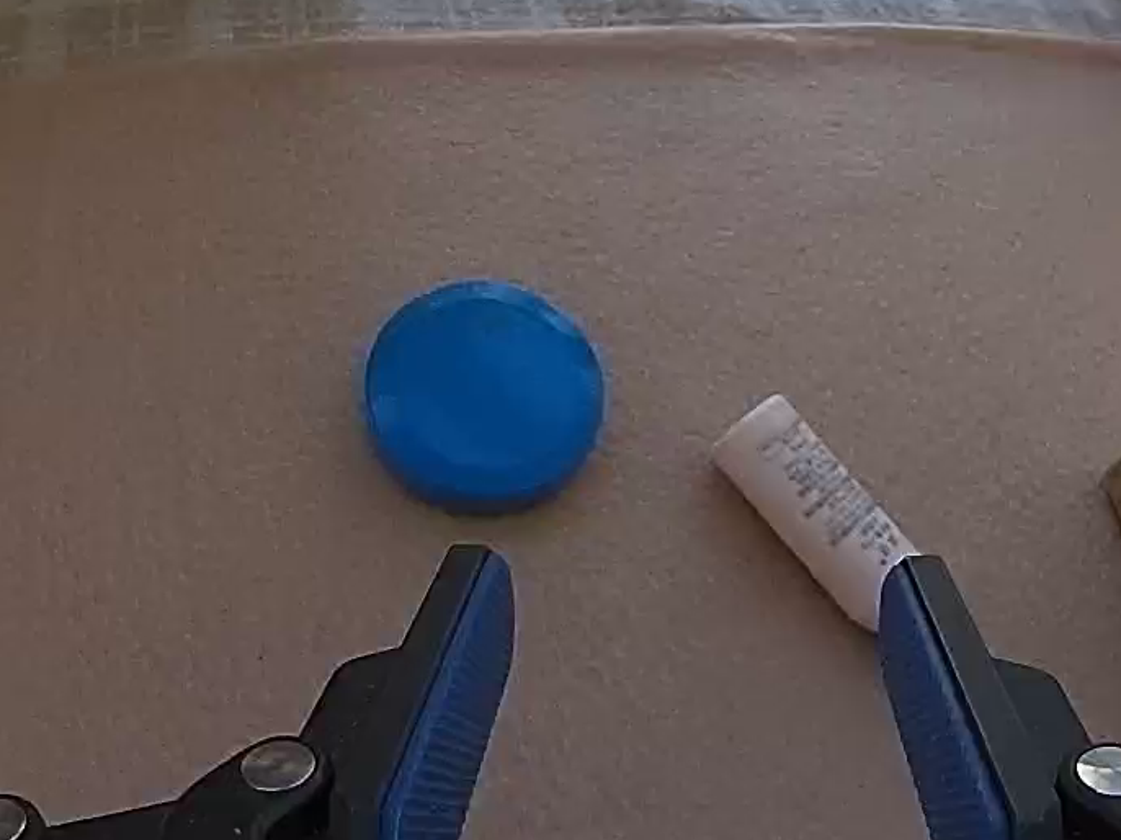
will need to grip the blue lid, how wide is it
About 1.9 inches.
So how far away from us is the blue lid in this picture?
Approximately 7.9 inches.
